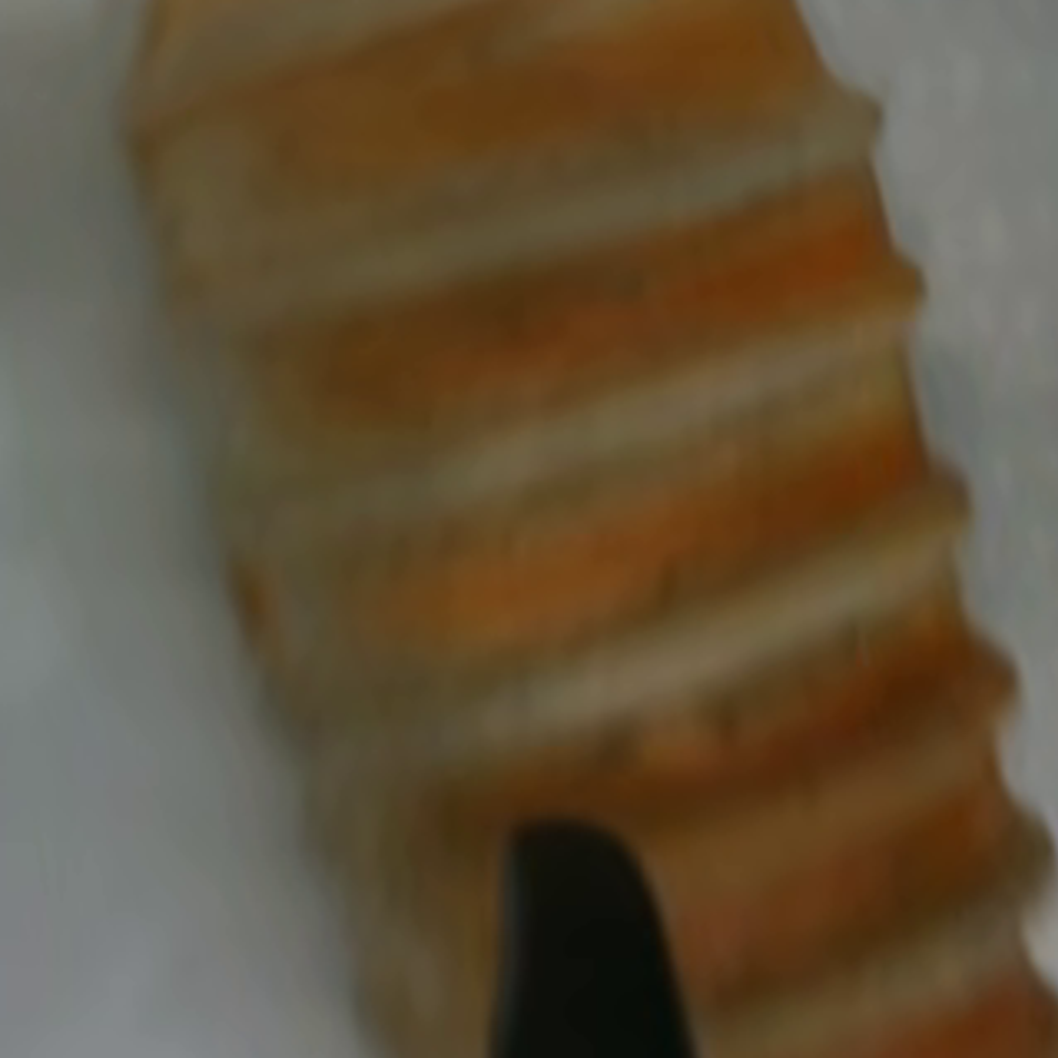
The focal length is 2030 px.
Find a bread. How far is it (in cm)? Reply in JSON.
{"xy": [545, 296], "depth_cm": 16.1}
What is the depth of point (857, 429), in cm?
17.0
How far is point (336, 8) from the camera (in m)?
0.16
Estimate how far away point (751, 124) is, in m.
0.17
